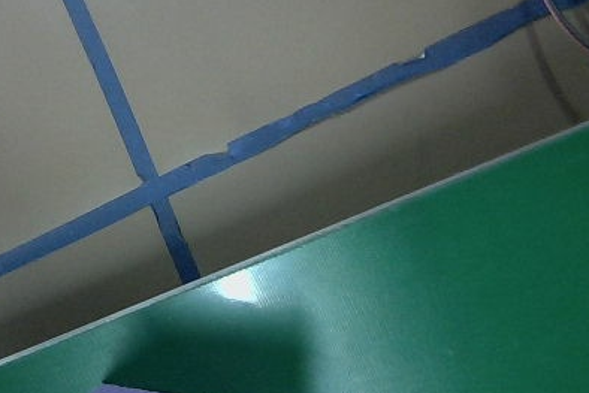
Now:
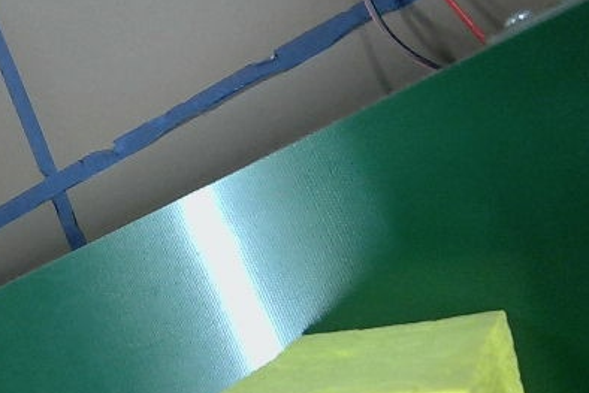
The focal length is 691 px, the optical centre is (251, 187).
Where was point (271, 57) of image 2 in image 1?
[420, 56]
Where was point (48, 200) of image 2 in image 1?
[146, 207]
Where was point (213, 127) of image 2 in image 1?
[348, 130]
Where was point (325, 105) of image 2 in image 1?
[482, 108]
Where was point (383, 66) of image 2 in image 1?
[552, 67]
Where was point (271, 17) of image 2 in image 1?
[422, 12]
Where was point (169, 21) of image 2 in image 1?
[299, 15]
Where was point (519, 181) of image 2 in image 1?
out of view
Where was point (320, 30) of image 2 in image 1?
[480, 28]
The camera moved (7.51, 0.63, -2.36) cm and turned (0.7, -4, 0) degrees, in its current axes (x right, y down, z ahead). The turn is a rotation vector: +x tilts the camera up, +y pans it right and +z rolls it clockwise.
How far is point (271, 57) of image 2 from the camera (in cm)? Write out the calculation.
In image 1: (420, 56)
Lens distortion: small
Corrected for the turn = (420, 56) rotated by (-0.7, 4, 0) degrees = (472, 62)
Parallax in x = 472 − 271 = 201 px
Pixels from centre = 472 − 251 = 221 px
Depth = (focal length × move right − pixels from centre × move ahead) / parallax = (691 × 7.51 − 221 × (-2.36)) / 201 = (5189.41 − (-521.56)) / 201 = 5710.97 / 201 = 28.4 cm
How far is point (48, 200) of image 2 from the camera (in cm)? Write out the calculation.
In image 1: (146, 207)
Lens distortion: small
Corrected for the turn = (146, 207) rotated by (-0.7, 4, 0) degrees = (195, 215)
Parallax in x = 195 − 48 = 147 px
Pixels from centre = 195 − 251 = -56 px
Depth = (focal length × move right − pixels from centre × move ahead) / parallax = (691 × 7.51 − (-56) × (-2.36)) / 147 = (5189.41 − 132.16) / 147 = 5057.25 / 147 = 34.4 cm
